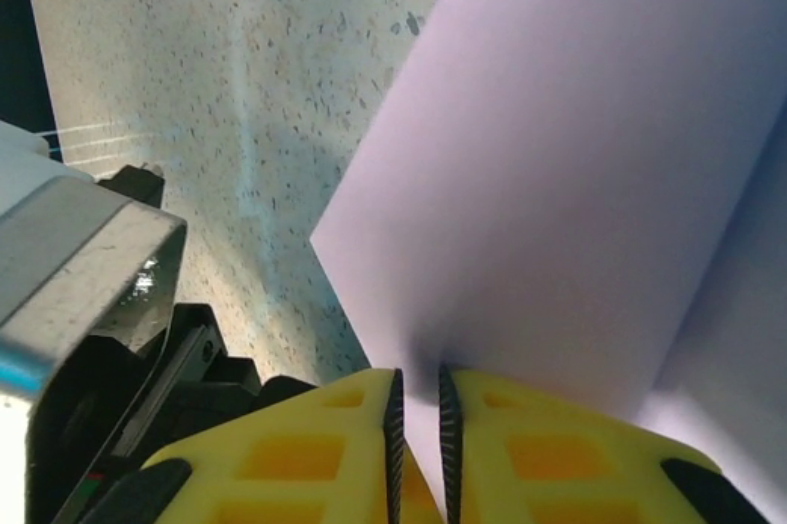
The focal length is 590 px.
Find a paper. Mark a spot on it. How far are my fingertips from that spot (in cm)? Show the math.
Where the fingertips would meet: pixel (421, 397), depth ≈ 9.3 cm
Paper: pixel (523, 224), depth ≈ 7.6 cm
Ahead = object depth - fingertip depth = 7.6 - 9.3 = -1.7 cm
Right of the fingertips ≈ 1.3 cm
Down from the fingertips ≈ -2.9 cm
Distance = √(ahead² + right² + down²) = √((-1.7)² + 1.3² + (-2.9)²) = 3.6 cm
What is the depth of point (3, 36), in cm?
53.4
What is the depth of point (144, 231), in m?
0.096
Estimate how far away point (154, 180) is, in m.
0.112
